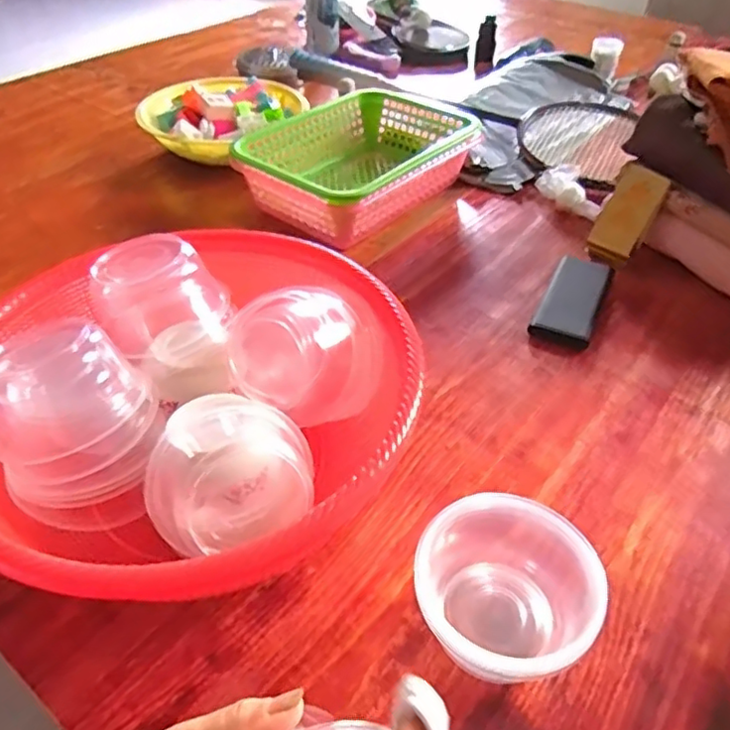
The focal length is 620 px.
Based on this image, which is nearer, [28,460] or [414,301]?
[28,460]

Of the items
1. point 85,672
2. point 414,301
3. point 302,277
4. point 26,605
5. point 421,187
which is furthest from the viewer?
point 421,187

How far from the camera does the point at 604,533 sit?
491 mm

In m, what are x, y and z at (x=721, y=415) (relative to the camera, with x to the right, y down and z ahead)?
(0.333, 0.047, 0.582)

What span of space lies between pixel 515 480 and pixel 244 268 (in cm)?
30.7

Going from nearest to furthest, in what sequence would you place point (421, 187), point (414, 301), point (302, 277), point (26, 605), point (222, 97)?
point (26, 605), point (302, 277), point (414, 301), point (421, 187), point (222, 97)

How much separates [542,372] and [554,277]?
5.94 inches

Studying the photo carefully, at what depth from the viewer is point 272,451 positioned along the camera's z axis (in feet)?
1.454

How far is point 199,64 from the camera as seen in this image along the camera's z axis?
139.5 centimetres

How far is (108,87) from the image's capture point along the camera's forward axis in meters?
1.200

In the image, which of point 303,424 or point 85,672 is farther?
point 303,424

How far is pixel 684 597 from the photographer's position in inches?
17.85

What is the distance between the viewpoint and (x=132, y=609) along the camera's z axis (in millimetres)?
443

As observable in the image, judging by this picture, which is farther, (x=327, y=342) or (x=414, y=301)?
(x=414, y=301)

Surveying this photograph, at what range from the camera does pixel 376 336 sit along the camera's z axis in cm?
52.4

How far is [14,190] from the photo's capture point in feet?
2.924

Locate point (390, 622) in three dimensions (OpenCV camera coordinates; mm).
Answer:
(18, 182, 441)

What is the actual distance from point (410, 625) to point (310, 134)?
2.295 ft

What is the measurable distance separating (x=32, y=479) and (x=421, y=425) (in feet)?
1.039

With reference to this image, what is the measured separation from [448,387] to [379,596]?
0.749 ft

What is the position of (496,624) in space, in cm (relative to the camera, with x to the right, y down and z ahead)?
(9.1, 17.9, 43.1)

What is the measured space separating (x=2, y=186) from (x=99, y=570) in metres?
0.760

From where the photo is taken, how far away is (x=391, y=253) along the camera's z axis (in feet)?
2.577
